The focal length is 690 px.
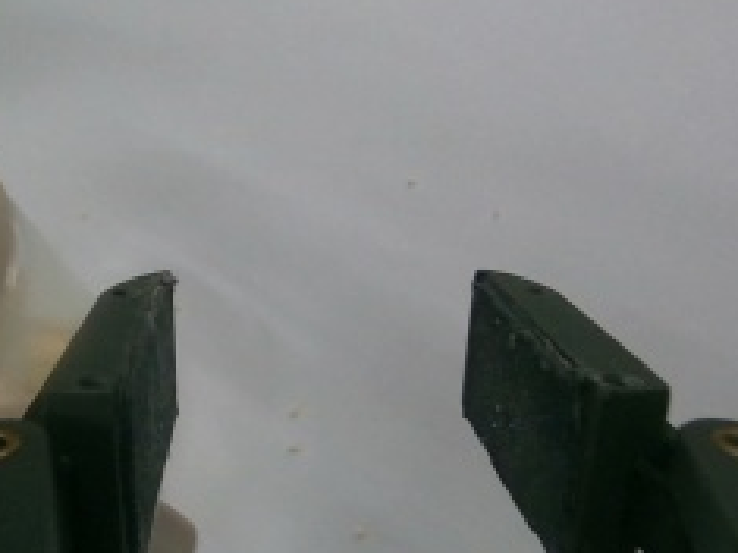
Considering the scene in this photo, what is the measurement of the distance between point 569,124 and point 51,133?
19.3 centimetres

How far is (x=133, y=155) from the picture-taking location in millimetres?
247

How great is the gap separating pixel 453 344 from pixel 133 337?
120 mm

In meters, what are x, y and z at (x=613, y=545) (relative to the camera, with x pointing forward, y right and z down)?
(0.079, 0.027, 0.030)

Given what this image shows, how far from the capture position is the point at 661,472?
0.246 ft

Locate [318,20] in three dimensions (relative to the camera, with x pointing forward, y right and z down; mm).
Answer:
(275, -21, -102)

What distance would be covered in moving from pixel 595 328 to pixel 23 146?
0.806 ft

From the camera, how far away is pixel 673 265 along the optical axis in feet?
0.634

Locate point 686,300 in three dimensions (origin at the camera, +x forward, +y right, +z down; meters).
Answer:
(0.187, 0.080, 0.006)

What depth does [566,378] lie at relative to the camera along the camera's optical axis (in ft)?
0.260

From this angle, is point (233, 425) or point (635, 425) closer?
point (635, 425)

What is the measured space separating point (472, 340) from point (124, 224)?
160mm

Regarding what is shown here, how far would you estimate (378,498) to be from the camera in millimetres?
168

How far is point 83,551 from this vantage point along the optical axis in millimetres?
70

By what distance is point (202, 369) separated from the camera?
0.194m

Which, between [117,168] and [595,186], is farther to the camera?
[117,168]

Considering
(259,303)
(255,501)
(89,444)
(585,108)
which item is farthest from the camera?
(585,108)

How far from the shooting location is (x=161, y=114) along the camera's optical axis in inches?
10.13

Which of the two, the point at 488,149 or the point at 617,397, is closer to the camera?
the point at 617,397

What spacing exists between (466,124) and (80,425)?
188 mm

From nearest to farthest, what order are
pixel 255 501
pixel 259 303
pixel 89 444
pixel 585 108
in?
pixel 89 444
pixel 255 501
pixel 259 303
pixel 585 108

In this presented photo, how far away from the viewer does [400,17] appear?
268 millimetres

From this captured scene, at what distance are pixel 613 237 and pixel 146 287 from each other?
0.143m
